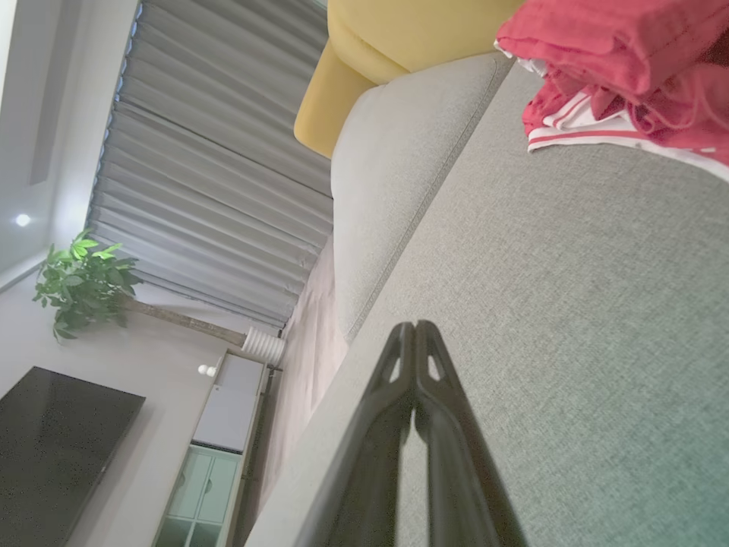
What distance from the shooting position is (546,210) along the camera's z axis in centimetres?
20.6

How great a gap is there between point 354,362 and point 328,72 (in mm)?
2544

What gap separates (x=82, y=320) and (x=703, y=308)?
3804mm

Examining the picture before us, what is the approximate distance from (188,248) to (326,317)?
208.3 centimetres

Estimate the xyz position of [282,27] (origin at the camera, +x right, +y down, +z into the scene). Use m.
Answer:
(-0.642, -1.964, 3.222)

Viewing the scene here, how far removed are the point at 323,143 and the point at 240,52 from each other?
4.094 feet

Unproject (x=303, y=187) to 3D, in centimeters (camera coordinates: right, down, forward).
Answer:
(-56.6, -80.8, 372.2)

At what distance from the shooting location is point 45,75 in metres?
2.95

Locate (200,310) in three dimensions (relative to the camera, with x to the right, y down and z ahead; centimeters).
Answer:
(-164.2, 38.3, 398.8)

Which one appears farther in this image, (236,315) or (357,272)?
(236,315)

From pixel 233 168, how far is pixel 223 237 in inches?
26.70

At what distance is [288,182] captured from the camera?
3.70 metres

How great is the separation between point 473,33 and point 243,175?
3.32 m

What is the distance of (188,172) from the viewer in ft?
11.93

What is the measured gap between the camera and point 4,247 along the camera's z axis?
322.5cm

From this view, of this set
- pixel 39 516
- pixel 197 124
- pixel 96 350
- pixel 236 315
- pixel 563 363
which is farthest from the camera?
pixel 236 315

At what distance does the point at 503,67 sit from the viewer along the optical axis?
0.53 meters

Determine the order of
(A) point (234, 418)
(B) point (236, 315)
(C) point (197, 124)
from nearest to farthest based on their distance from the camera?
(A) point (234, 418)
(C) point (197, 124)
(B) point (236, 315)

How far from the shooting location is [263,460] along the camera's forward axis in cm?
256.3

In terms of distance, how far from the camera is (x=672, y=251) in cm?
13.0

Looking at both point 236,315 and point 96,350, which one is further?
point 236,315

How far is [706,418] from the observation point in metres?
0.10
